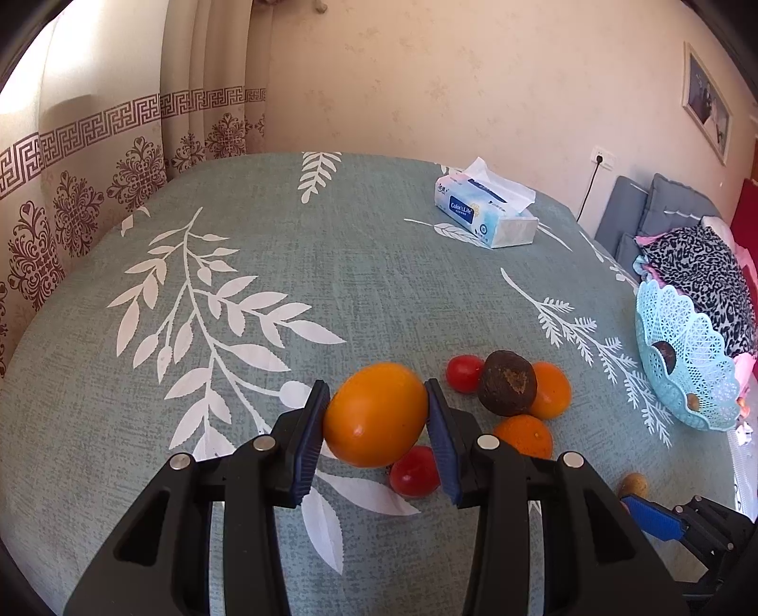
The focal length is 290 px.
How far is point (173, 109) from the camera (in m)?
0.336
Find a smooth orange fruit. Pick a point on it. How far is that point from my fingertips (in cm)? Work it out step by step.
Where the fingertips would meet: at (375, 389), depth ≈ 13.1 cm
Smooth orange fruit: at (375, 412), depth ≈ 9.8 cm
Forward = object depth − fingertip depth = 9.8 − 13.1 = -3.3 cm
Right of the fingertips ≈ 0.0 cm
Down from the fingertips ≈ 0.0 cm
Total distance = √(forward² + right² + down²) = √((-3.3)² + 0.0² + 0.0²) = 3.3 cm
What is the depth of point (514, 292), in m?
0.271
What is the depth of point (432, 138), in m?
0.966
